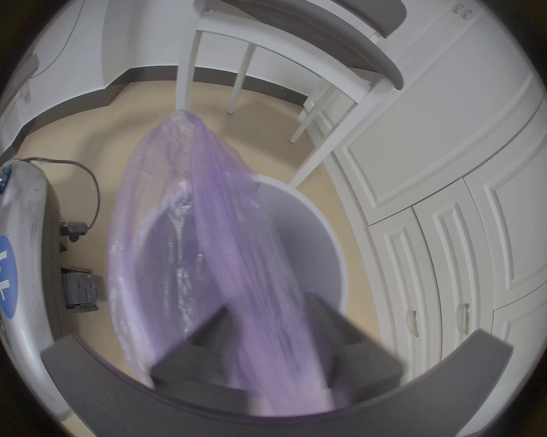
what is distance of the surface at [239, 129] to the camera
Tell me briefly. I'd estimate 56.2 cm.
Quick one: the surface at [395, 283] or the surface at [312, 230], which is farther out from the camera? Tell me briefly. I'd go with the surface at [395, 283].
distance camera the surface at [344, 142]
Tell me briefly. 57.1 cm from the camera.
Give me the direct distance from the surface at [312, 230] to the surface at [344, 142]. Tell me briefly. Best guess: 57.4 cm.
